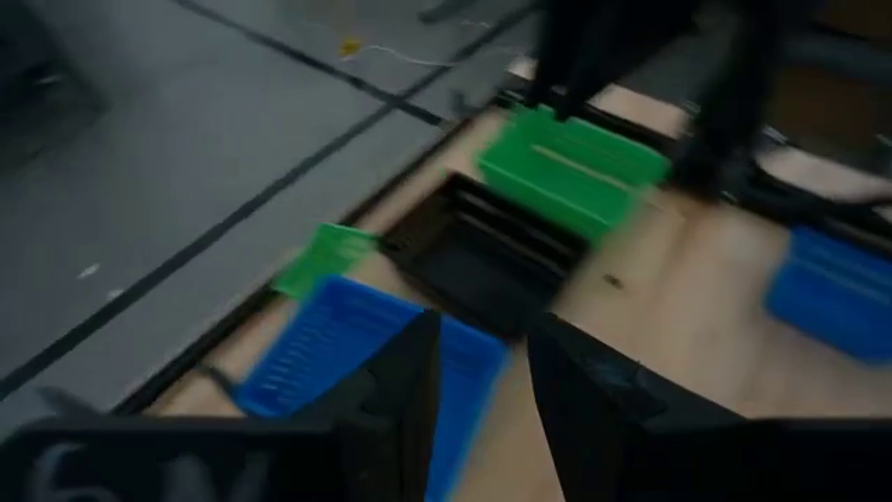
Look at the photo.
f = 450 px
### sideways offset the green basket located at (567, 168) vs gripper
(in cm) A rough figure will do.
Right by 12cm

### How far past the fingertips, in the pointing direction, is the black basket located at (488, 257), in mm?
323mm

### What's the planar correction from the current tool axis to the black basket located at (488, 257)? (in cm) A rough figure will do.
Right by 3cm; down by 10cm

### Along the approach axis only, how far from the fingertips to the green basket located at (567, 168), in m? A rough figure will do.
0.40m

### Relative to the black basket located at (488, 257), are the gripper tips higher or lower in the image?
Lower

